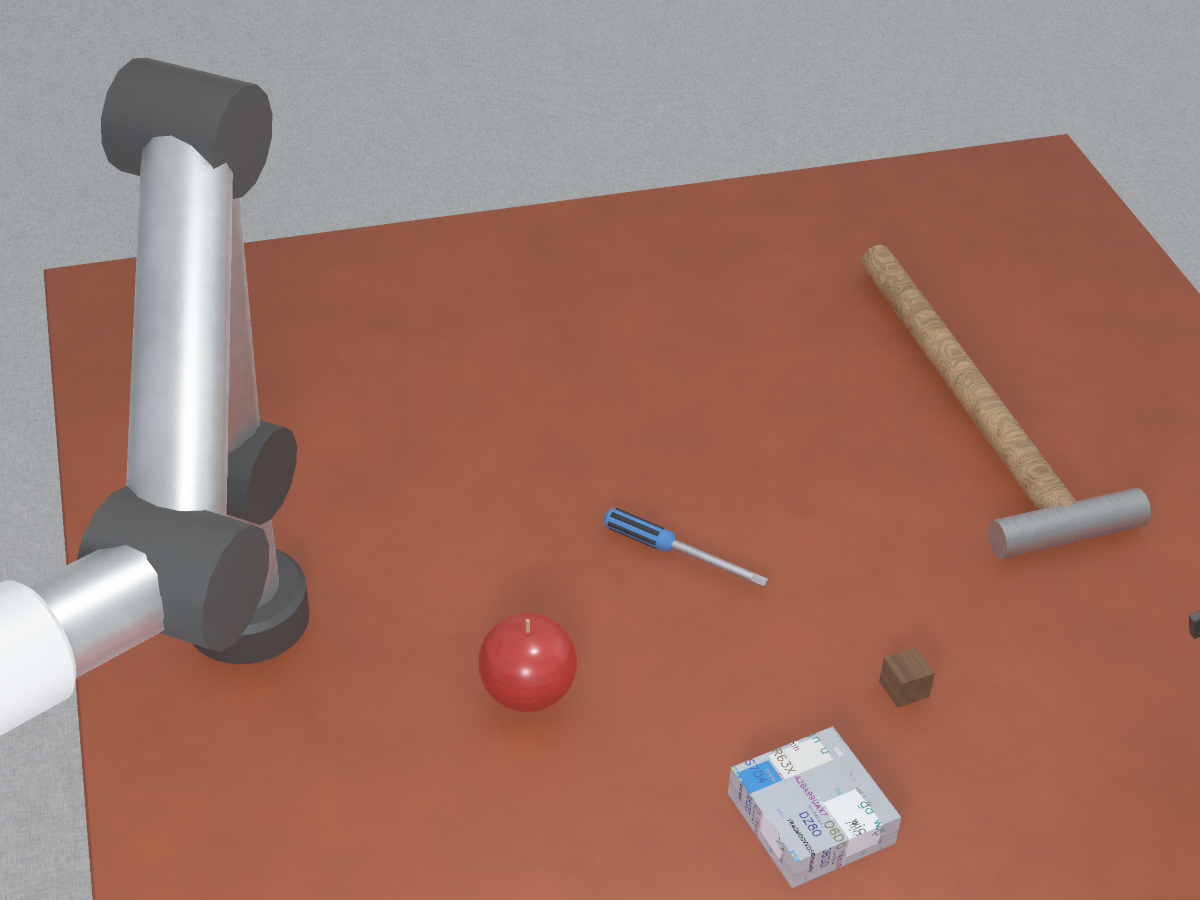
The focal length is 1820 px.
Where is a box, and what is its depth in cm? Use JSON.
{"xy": [813, 806], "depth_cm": 104.6}
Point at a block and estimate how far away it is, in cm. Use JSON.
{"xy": [906, 677], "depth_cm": 112.5}
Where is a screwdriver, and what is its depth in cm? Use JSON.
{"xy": [669, 542], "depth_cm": 122.2}
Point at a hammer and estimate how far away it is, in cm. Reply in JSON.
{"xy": [1004, 434], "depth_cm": 129.4}
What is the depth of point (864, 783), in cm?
105.9
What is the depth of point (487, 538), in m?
1.236
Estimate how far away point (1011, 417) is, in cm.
130.6
